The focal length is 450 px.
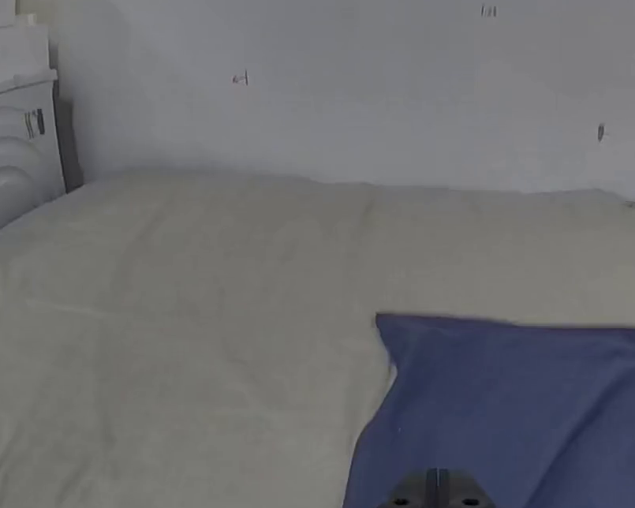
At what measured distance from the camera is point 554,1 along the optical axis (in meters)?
0.902

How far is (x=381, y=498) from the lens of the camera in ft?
1.020

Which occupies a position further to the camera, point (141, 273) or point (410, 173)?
point (410, 173)

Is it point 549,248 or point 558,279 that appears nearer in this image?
point 558,279

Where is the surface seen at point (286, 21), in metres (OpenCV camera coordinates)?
(-0.109, -0.608, 1.098)

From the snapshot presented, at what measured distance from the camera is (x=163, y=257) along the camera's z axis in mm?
725

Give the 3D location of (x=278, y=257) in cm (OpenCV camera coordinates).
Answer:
(-6.1, 0.5, 70.7)

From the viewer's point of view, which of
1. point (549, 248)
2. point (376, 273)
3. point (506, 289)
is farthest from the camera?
point (549, 248)

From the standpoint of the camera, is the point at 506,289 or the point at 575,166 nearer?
the point at 506,289

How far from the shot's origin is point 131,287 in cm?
63.6

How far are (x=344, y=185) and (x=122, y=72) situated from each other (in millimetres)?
803

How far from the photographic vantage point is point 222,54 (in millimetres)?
1173

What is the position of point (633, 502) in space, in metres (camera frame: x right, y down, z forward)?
(0.247, 0.208, 0.261)

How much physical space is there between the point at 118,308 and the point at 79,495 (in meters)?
0.298

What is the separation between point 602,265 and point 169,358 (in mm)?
659

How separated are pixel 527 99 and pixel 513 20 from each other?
214mm

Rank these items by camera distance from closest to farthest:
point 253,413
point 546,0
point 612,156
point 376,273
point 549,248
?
1. point 253,413
2. point 376,273
3. point 549,248
4. point 546,0
5. point 612,156

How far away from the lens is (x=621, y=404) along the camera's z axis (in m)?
0.357

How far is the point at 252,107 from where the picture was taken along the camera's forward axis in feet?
3.977

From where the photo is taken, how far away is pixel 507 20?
3.137ft

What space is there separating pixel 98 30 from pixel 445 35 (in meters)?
1.049

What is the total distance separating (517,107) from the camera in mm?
1036

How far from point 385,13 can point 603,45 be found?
1.872 feet
